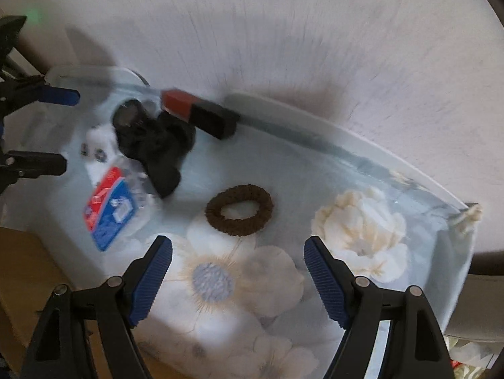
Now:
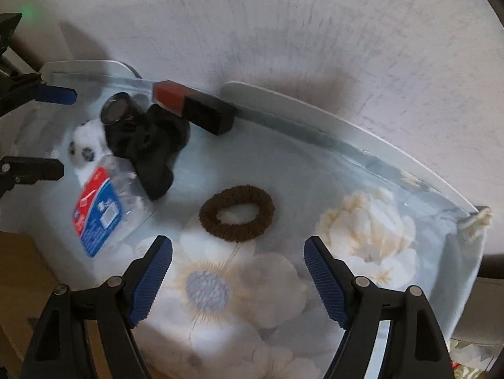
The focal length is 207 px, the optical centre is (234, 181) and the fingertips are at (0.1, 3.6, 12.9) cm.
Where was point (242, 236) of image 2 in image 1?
[244, 231]
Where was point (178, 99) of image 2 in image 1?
[185, 106]
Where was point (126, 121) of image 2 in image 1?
[137, 125]
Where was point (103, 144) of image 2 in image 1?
[115, 146]
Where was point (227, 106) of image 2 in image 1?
[230, 113]
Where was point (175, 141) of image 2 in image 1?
[182, 144]
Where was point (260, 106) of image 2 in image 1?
[260, 113]
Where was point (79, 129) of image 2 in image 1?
[91, 132]
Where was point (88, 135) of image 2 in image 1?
[100, 138]
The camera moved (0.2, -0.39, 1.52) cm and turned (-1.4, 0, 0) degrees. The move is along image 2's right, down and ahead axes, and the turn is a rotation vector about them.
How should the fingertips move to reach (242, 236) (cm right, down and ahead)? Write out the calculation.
In image 1: (244, 231)
Lens distortion: too large to triangulate
Estimated depth ~ 13.5 cm
Right of the camera = (x - centre x) * depth / focal length = (242 - 234) * 13.5 / 207 = 0.5 cm
Down from the camera = (y - centre y) * depth / focal length = (236 - 181) * 13.5 / 207 = 3.6 cm
From the fingertips = (right, down, depth) - fingertips = (0.5, 3.6, 13.5) - (0.1, 3.6, 12.9) = (0.4, 0.0, 0.6) cm
Between the fingers? maybe
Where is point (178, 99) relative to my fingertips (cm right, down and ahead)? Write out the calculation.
In image 1: (185, 106)
Lens distortion: small
Without the rotation = (185, 106) rotated by (1.4, 0, 0) degrees = (185, 100)
Parallax in x = 185 - 178 = 7 px, too small to triangulate
Estimated depth ~ 15.1 cm
Right of the camera ~ -4.5 cm
Down from the camera ~ -6.6 cm
From the fingertips = (right, down, depth) - fingertips = (-4.5, -6.6, 15.1) - (0.1, 3.6, 12.9) = (-4.6, -10.2, 2.2) cm
Between the fingers? no
